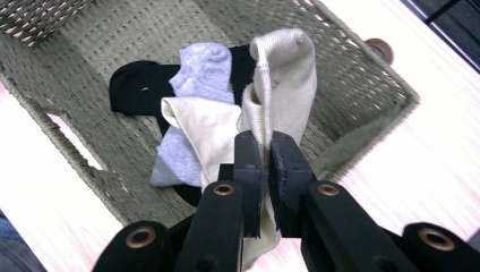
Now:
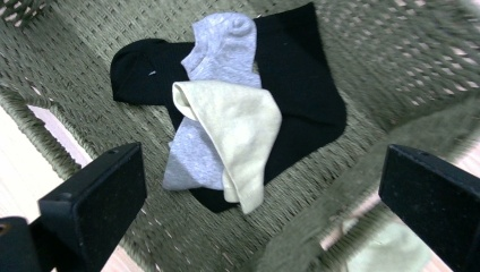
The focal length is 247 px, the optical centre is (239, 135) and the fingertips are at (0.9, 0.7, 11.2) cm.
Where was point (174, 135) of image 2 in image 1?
[162, 140]
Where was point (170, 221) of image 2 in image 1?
[156, 210]
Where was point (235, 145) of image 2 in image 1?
[211, 149]
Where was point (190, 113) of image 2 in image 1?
[175, 123]
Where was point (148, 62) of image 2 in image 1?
[142, 80]
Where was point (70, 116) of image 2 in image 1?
[76, 122]
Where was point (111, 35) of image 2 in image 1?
[110, 56]
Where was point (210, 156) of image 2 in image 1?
[190, 158]
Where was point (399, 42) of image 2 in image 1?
[336, 72]
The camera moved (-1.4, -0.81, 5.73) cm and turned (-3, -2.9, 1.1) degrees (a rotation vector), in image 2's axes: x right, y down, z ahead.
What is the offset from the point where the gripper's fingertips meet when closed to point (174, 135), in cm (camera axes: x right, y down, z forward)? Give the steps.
Same point in image 1: (162, 140)
Lens distortion: small
With the camera's turn undone = (162, 140) rotated by (3, 2.9, -1.1) degrees = (175, 128)
Shift in y = 128 − 135 = -7 px, too small to triangulate
Depth by eye ≈ 27.1 cm
Right of the camera = (x − centre x) × depth / focal length = (174 − 239) × 27.1 / 247 = -7.1 cm
Down from the camera = (y − centre y) × depth / focal length = (135 − 135) × 27.1 / 247 = 0.0 cm
From the fingertips = (right, down, depth) − fingertips = (-7.1, 0.0, 27.1) − (0.9, 0.7, 11.2) = (-8.0, -0.7, 15.9) cm
Between the fingers? no
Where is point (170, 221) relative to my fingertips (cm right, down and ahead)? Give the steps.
Same point in image 1: (156, 210)
Lens distortion: small
With the camera's turn undone = (156, 210) rotated by (3, 2.9, -1.1) degrees = (172, 196)
Shift in y = 196 − 221 = -25 px
Pixels from centre = 196 − 135 = 61 px
Depth = (focal length × move down − pixels from centre × move ahead) / shift = (247 × (-0.81) − 61 × 5.73) / (-25) = (-200.07 − 349.53) / (-25) = -549.6 / (-25) = 22.0 cm
Right of the camera = (x − centre x) × depth / focal length = (170 − 239) × 22.0 / 247 = -6.1 cm
Down from the camera = (y − centre y) × depth / focal length = (221 − 135) × 22.0 / 247 = 7.7 cm
From the fingertips = (right, down, depth) − fingertips = (-6.1, 7.7, 22.0) − (0.9, 0.7, 11.2) = (-7.0, 7.0, 10.8) cm
Between the fingers? no
